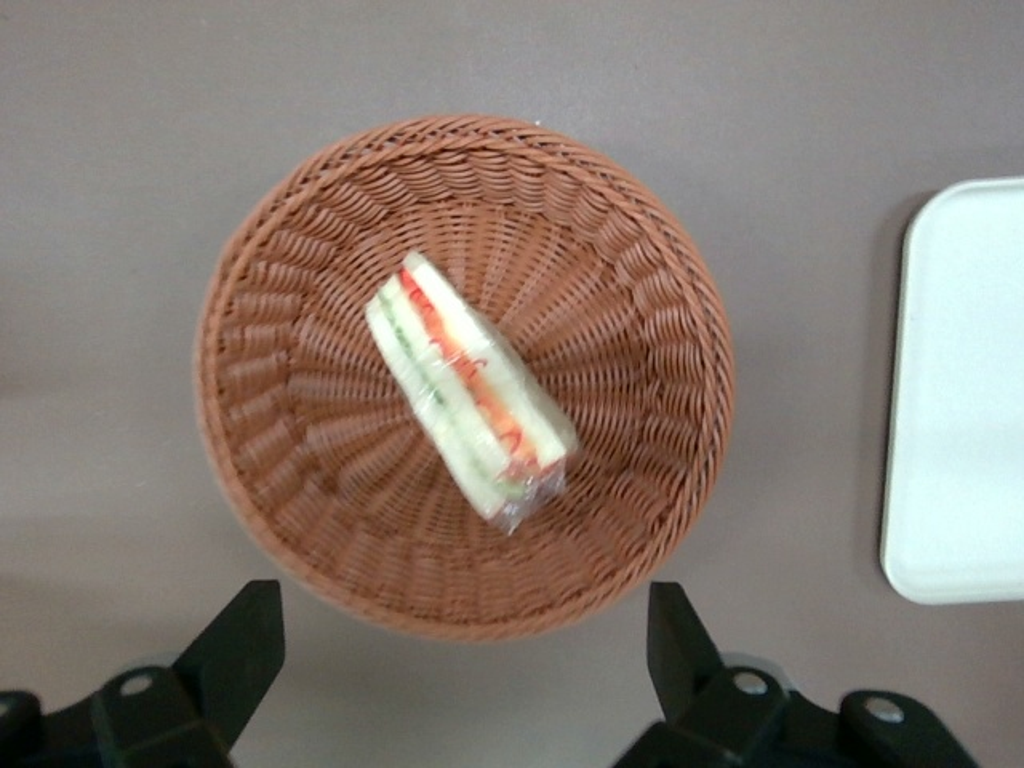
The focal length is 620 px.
Comparing the basket located at column 306, row 482 with the sandwich located at column 468, row 389, the object at greater depth is the basket.
From the image, the width of the basket located at column 306, row 482 is estimated at 28.6 cm.
The vector from the basket located at column 306, row 482 to the sandwich located at column 468, row 389 has a length of 15.6 cm.
